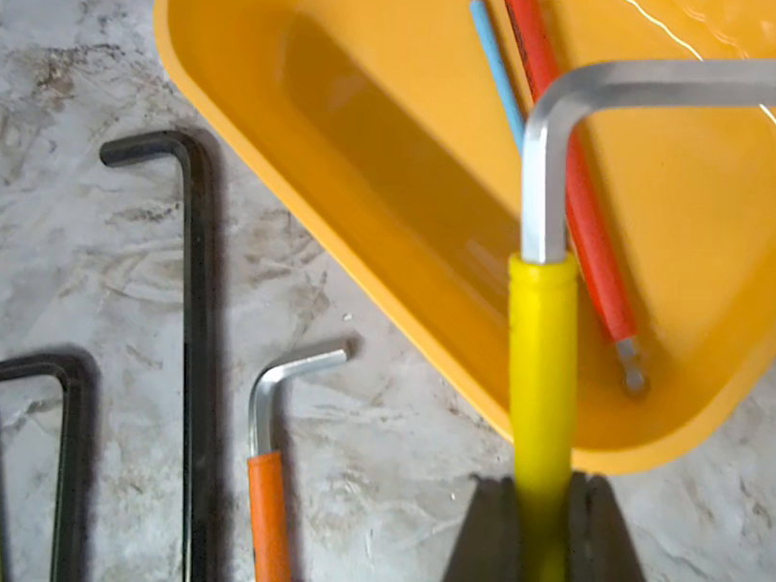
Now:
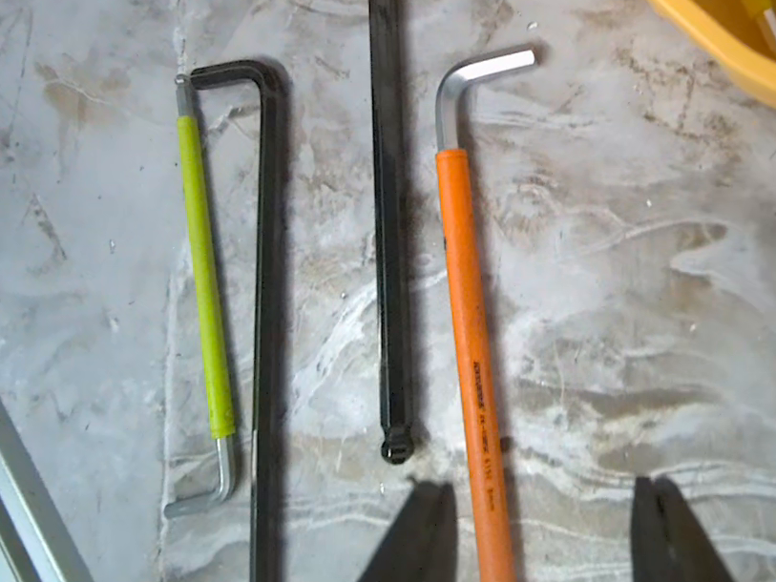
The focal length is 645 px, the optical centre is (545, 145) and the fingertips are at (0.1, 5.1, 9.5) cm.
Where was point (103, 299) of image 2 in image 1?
out of view
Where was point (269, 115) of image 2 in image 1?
[72, 411]
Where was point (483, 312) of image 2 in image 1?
out of view
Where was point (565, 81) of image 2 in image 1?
[377, 374]
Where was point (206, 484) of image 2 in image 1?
out of view
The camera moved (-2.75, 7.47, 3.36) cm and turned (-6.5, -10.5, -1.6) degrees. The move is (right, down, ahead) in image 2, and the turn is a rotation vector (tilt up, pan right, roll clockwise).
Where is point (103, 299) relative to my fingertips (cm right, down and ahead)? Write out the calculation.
Same point in image 1: out of view, so can't triangulate
Estimated depth ≈ 27.3 cm
Right of the camera ≈ -18.8 cm
Down from the camera ≈ 6.1 cm
From the fingertips = (right, down, depth) - fingertips = (-18.8, 6.1, 27.3) - (0.1, 5.1, 9.5) = (-18.9, 1.0, 17.8) cm
Is that point where the fingertips would close? no
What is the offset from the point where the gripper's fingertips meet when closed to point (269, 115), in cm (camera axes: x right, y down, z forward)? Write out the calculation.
Same point in image 1: (72, 411)
Lens distortion: small, but non-square pixels can throw off triangulation
Estimated depth ≈ 25.6 cm
Right of the camera = (x - centre x) × depth / focal length = (269 - 545) × 25.6 / 645 = -11.0 cm
Down from the camera = (y - centre y) × depth / focal length = (115 - 145) × 25.6 / 645 = -1.2 cm
From the fingertips = (right, down, depth) - fingertips = (-11.0, -1.2, 25.6) - (0.1, 5.1, 9.5) = (-11.1, -6.3, 16.1) cm
Is that point where the fingertips would close? no
